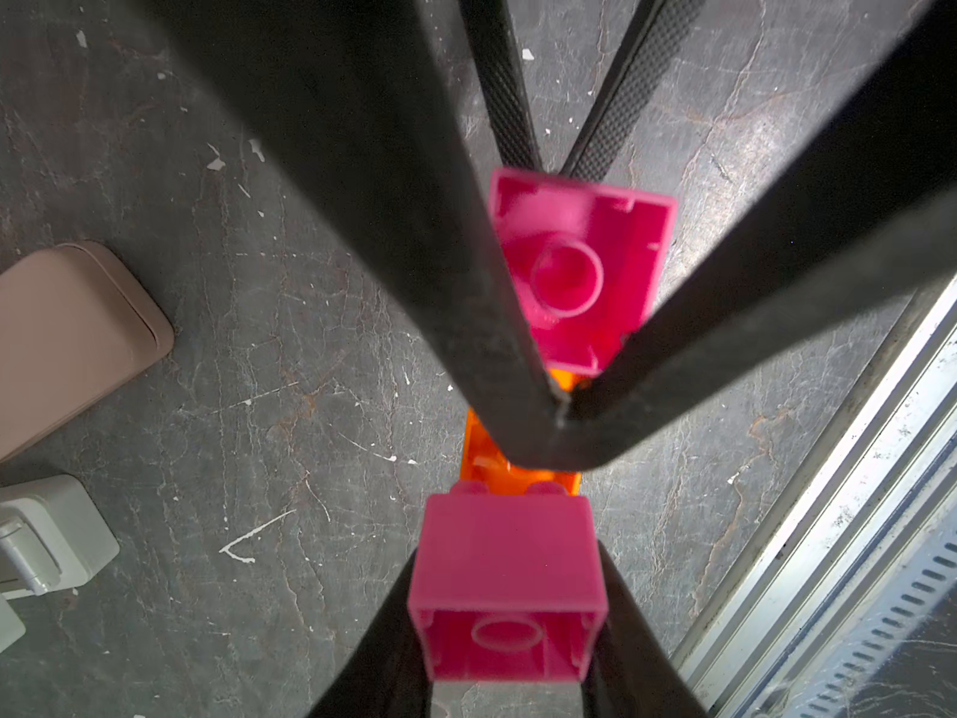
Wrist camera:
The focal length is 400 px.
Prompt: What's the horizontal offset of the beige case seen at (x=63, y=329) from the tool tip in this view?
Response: 22.5 centimeters to the left.

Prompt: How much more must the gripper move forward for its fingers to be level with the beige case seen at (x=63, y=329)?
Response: 12.3 centimeters.

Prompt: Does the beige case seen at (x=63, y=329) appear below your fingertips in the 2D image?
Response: No.

